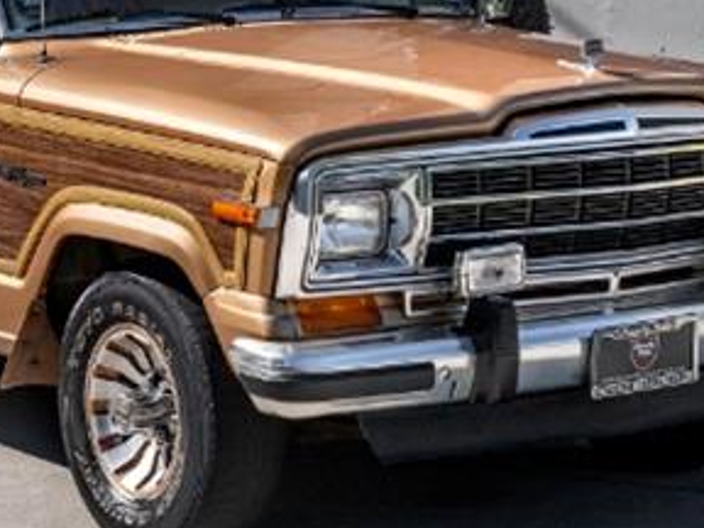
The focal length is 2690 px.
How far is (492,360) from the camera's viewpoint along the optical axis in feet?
20.8

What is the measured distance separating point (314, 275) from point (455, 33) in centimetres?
158

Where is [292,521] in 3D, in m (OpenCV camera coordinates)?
(-0.16, 0.69, 7.24)

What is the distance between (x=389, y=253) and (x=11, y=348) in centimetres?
136

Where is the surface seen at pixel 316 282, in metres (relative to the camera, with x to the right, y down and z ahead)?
(-0.08, 0.04, 6.27)

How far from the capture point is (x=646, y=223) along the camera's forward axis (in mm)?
6776

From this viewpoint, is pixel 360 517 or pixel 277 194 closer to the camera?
pixel 277 194

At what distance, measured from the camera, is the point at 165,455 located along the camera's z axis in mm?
6777

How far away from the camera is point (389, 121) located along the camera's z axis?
6322 mm

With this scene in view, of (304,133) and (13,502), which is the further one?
(13,502)

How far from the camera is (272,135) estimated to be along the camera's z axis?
20.6 feet

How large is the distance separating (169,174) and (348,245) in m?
0.52

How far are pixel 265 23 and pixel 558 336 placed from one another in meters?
1.56

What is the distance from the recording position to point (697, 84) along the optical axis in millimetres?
6882

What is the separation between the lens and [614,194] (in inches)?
263

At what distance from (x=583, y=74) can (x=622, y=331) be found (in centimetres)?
67

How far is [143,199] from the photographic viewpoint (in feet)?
21.8

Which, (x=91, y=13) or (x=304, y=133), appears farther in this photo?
(x=91, y=13)

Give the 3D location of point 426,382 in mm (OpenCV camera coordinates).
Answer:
(172, 275, 6271)

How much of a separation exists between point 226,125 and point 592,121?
2.97 ft

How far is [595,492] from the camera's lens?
7635 millimetres
